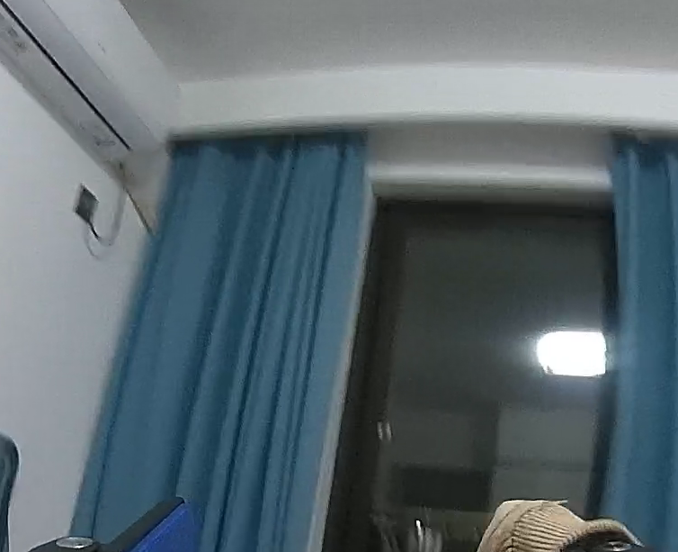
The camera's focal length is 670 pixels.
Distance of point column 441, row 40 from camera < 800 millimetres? no
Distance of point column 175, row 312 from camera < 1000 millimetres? no
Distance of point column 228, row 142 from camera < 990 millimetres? no
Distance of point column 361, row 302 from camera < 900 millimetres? no
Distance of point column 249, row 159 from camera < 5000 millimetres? yes
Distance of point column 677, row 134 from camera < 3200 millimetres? yes
